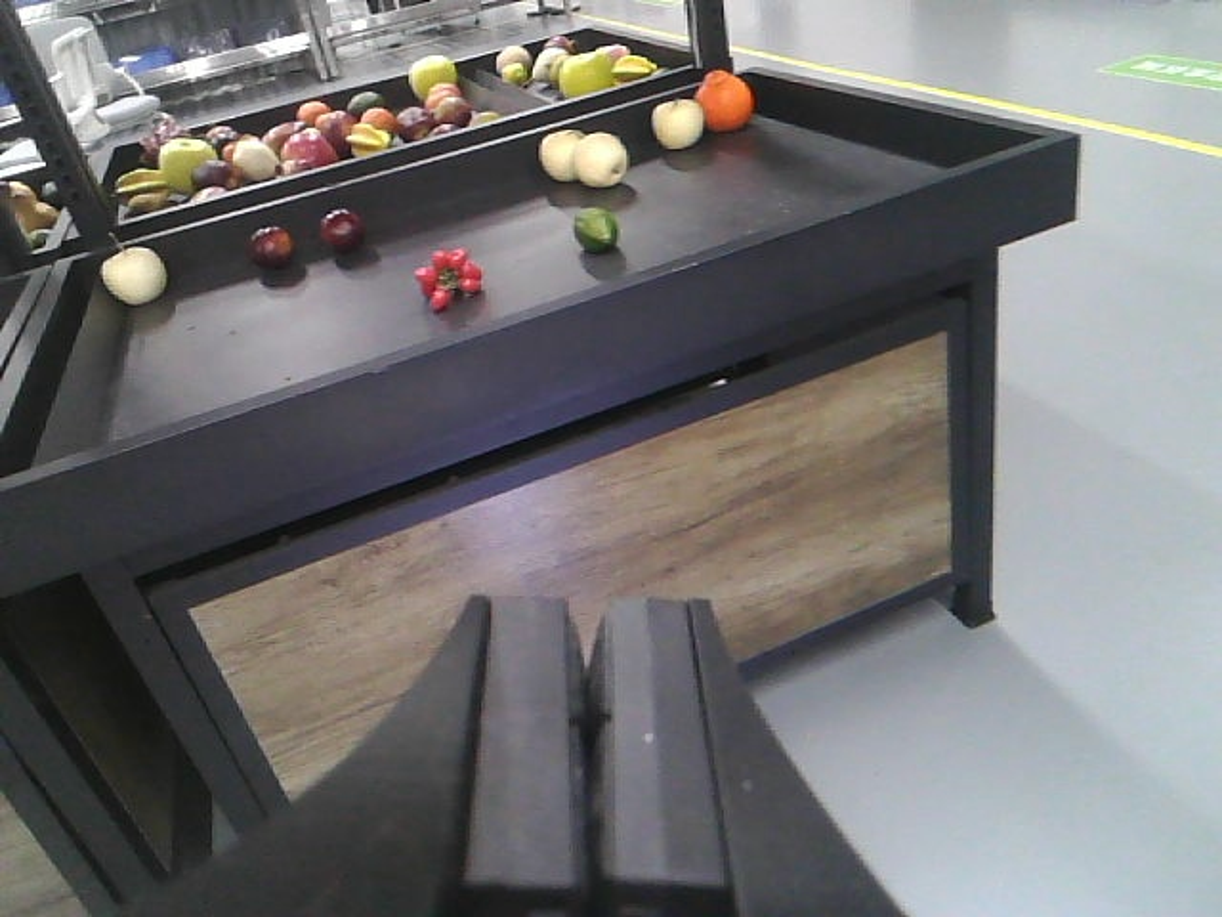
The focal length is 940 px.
Edge to edge, the orange at (728, 100) spans 8 cm.
The segment joining the green fruit at (596, 228) and the orange at (728, 100) has a length of 49 cm.
The estimated depth of the green fruit at (596, 228) from the camera is 117 cm.
